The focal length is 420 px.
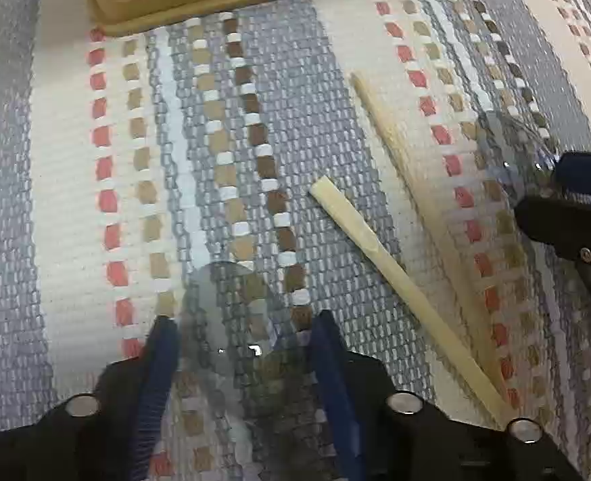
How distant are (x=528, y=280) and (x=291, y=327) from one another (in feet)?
0.308

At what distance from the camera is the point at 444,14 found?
168mm

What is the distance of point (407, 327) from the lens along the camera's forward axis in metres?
0.135

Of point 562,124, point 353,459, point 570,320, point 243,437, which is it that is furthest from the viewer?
point 562,124

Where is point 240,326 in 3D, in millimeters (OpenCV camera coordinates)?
(-17, 27, 129)

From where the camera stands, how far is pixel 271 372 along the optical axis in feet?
0.418

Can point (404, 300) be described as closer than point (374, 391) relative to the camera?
No

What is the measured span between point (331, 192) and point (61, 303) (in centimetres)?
10.0

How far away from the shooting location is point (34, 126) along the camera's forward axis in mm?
136

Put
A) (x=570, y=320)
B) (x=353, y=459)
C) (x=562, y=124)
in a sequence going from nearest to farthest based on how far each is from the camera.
(x=353, y=459) → (x=570, y=320) → (x=562, y=124)

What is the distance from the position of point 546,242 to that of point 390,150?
69mm

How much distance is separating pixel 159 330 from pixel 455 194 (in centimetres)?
11.3

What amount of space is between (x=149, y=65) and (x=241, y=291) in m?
0.095

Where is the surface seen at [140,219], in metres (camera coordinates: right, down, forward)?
(-0.052, -0.007, 0.133)

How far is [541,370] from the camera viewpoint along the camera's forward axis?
0.449ft

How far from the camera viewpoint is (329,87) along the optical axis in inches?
5.97

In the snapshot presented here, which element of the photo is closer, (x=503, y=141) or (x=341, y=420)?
(x=341, y=420)

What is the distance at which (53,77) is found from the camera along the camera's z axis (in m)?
0.141

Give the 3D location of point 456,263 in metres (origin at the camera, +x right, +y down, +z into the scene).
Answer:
(0.058, 0.008, 0.142)

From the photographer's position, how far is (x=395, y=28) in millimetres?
162

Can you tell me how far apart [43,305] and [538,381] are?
0.185 metres

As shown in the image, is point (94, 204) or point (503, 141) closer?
point (94, 204)

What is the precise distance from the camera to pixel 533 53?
17.1 centimetres
